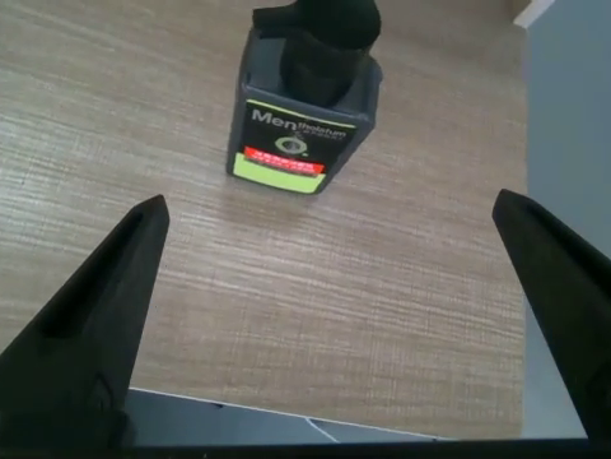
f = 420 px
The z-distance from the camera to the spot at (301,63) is 154mm.
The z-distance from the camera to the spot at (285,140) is 200mm.
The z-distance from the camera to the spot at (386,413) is 251mm.
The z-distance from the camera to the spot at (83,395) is 68mm.
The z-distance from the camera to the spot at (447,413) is 263mm.
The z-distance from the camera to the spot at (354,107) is 176mm.
